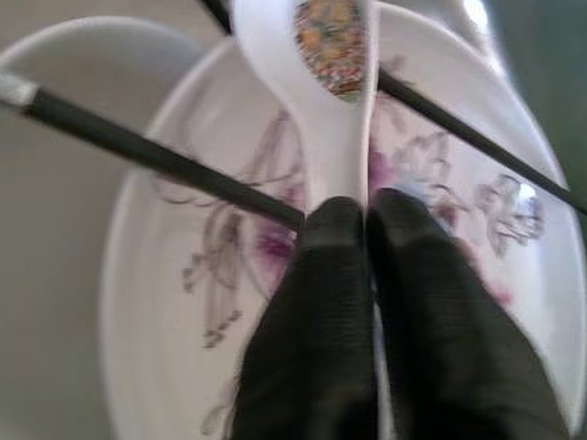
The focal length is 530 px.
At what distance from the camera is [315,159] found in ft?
0.436

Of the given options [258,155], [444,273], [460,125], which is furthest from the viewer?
[460,125]

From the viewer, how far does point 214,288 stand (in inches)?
6.13

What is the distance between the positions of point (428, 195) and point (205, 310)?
10.7cm

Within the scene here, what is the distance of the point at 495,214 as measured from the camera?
23.1 centimetres

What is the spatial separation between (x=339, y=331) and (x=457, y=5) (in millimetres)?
263

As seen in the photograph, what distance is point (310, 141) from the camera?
0.135 meters

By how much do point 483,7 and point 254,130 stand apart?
0.181 meters

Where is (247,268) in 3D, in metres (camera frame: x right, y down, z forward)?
(-0.014, 0.014, 0.162)

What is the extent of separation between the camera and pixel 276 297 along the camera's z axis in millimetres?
72

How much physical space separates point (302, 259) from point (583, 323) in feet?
0.697

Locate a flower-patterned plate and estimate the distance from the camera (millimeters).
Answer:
(489, 223), 231 millimeters

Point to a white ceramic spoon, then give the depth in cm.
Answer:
[315,26], 13.8 cm

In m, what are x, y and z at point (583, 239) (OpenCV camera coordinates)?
(0.140, 0.009, 0.252)

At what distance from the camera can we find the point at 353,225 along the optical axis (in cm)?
8.8

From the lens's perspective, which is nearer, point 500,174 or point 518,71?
point 500,174

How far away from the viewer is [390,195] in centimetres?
9.8

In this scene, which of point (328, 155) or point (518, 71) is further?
point (518, 71)

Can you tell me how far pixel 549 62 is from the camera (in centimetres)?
26.4
